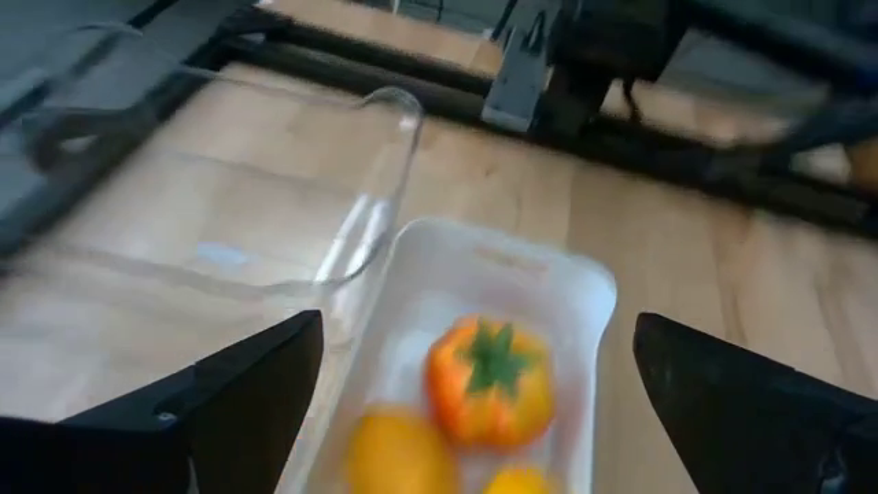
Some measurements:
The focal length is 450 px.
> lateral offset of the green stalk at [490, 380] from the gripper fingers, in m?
Right by 0.015 metres
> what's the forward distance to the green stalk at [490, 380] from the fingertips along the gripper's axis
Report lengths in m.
Approximately 0.109 metres
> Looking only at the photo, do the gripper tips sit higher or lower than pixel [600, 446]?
Higher
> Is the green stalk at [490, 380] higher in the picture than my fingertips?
No
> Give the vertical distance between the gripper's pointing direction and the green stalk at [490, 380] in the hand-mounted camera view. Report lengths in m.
Down by 0.095 metres
